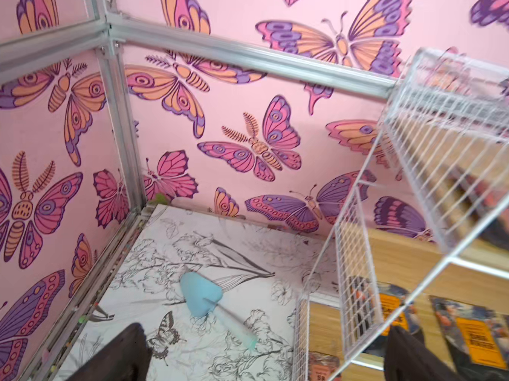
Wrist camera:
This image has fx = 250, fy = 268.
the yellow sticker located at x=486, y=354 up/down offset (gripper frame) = 7.0 inches down
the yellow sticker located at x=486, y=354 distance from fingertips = 12.4 inches
